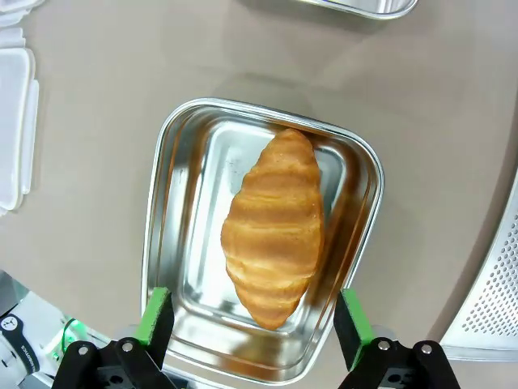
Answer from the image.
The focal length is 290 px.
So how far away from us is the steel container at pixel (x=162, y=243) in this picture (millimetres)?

192 millimetres

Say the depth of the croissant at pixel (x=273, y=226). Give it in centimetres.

17.5 centimetres

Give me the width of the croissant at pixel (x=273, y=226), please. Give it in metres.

0.066 metres

